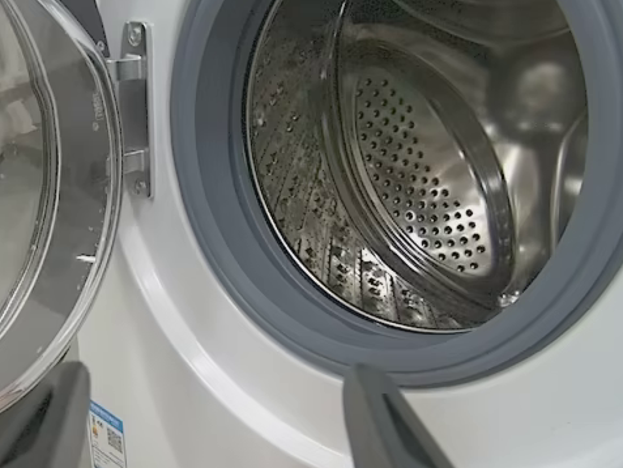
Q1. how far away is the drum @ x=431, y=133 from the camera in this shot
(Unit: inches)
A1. roughly 32.6 in

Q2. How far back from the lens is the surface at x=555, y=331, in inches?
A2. roughly 15.9 in

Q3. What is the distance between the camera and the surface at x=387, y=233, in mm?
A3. roughly 885 mm

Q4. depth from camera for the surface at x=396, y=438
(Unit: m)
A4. roughly 0.089 m

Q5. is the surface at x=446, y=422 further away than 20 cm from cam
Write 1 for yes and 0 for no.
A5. 1

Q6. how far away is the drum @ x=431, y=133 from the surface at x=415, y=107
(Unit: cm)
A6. roughly 3.7 cm

